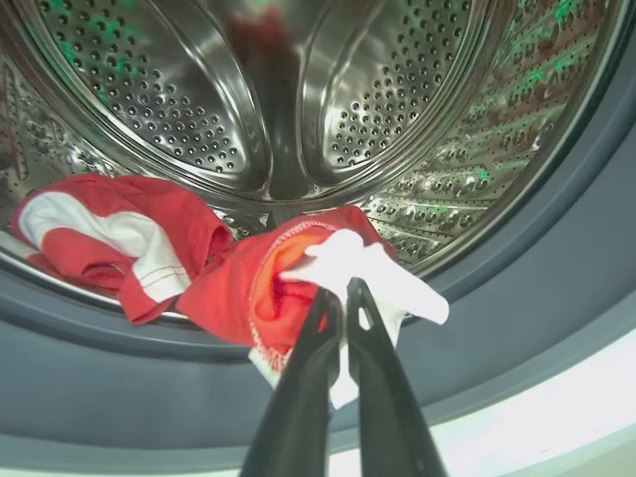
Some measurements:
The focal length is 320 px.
[INFO] 3D dist the spot at pixel (61, 289) to the spot at pixel (212, 379): 9.7 centimeters
[INFO] viewer distance to the spot at pixel (212, 379): 17.8 centimeters
[INFO] depth at the spot at pixel (191, 441): 15.2 centimeters
[INFO] the spot at pixel (38, 357)/the spot at pixel (61, 289) closer to camera: the spot at pixel (38, 357)
[INFO] the spot at pixel (129, 446) range from camera: 14.7 centimeters
[INFO] camera-to-spot at pixel (74, 458) distance: 14.2 centimeters
[INFO] spatial distance the spot at pixel (74, 458) to the spot at pixel (191, 441): 4.8 centimeters
